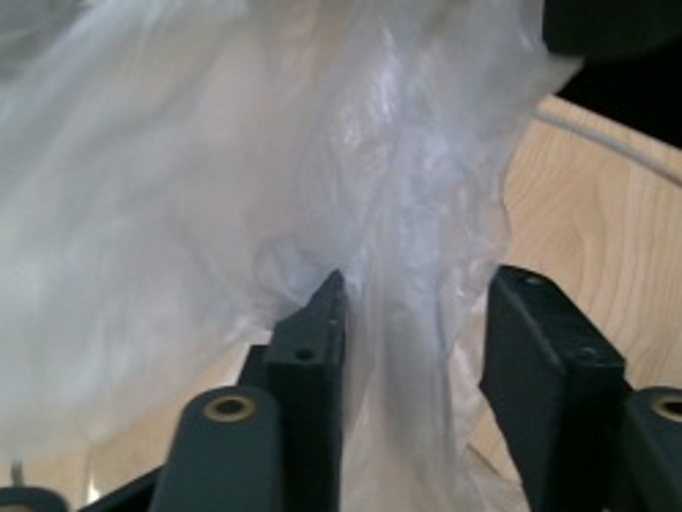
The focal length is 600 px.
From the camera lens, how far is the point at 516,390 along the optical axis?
0.292ft

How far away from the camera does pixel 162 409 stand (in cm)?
26.1

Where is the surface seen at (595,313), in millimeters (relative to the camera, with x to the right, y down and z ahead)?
(145, 33, 331)

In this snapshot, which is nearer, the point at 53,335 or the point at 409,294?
the point at 409,294

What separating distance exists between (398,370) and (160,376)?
0.556ft

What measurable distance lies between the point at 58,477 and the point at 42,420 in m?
0.03

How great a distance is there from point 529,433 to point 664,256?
0.34m

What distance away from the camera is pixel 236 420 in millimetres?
68

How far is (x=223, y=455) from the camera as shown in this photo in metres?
0.06

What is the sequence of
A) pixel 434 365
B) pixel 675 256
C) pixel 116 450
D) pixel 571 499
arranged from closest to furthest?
pixel 571 499, pixel 434 365, pixel 116 450, pixel 675 256

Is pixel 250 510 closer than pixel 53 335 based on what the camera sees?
Yes

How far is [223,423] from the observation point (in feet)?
0.22

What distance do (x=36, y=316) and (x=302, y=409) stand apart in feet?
0.75

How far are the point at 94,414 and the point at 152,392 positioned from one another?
0.081 ft

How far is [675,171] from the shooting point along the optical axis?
428mm

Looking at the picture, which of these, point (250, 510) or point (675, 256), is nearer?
point (250, 510)

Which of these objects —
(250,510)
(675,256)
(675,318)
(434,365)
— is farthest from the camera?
(675,256)

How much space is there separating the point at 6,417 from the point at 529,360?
0.24 metres

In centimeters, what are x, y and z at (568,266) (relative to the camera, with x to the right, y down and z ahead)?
(13.8, 0.7, 35.5)

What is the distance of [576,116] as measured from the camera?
452mm

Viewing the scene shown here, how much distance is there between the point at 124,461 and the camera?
24.7 centimetres

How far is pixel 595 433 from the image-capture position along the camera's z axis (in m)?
0.07

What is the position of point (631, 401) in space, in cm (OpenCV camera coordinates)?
(3.5, 1.8, 7.0)
